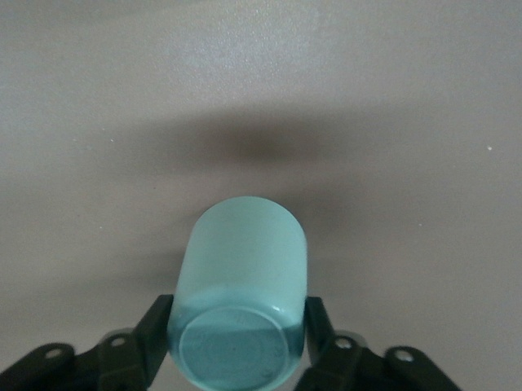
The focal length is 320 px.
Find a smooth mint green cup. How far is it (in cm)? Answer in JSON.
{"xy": [236, 327], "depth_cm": 12.4}
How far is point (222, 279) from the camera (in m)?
0.129
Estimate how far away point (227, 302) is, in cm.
12.2
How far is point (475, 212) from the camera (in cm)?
19.3
